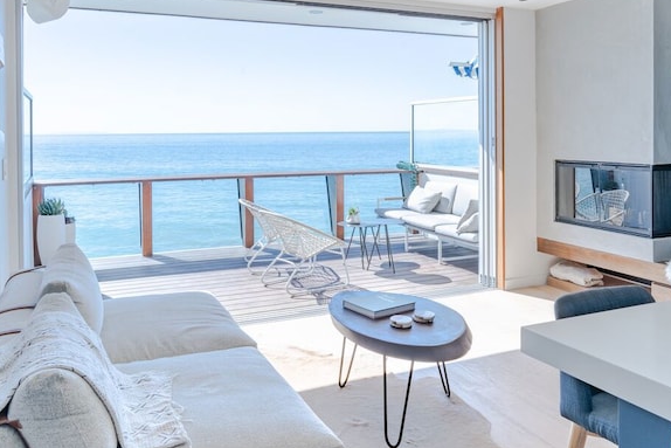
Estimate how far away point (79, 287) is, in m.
2.51
